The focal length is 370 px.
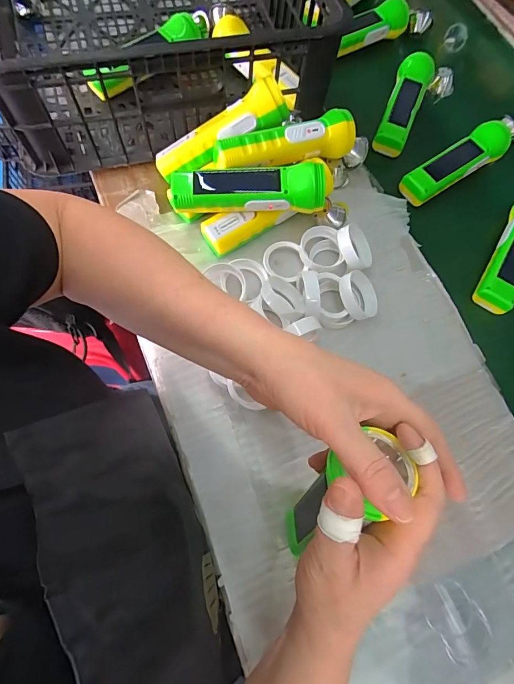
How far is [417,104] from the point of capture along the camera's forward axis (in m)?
0.481

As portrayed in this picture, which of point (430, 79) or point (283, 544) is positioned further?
point (430, 79)

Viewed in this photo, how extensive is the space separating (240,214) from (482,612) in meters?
0.437

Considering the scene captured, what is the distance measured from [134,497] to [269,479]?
0.554 ft

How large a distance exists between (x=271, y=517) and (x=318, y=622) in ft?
0.401

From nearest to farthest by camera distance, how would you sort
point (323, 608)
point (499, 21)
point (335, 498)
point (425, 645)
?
point (335, 498)
point (323, 608)
point (425, 645)
point (499, 21)

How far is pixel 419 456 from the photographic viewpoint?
21.5cm

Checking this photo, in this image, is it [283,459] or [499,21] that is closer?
[283,459]

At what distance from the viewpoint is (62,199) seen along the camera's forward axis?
0.924 ft

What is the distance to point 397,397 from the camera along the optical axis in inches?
8.75

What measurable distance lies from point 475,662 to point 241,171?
493 millimetres

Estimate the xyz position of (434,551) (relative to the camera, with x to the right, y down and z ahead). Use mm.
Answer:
(161, 190, 342)

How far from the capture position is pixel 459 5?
0.578m

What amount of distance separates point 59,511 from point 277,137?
38.1 centimetres

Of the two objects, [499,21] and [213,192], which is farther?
[499,21]

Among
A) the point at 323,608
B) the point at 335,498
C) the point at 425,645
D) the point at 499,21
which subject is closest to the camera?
the point at 335,498

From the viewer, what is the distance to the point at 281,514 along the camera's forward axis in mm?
346

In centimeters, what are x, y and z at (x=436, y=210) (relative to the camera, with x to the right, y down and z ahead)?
(22.7, -16.7, 46.5)

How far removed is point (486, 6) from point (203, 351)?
0.695 meters

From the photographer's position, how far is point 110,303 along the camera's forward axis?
0.272 m

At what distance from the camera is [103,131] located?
18.64 inches

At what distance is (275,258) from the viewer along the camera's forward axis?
43.4cm

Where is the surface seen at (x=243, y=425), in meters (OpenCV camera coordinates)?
(-0.013, 0.081, 0.370)
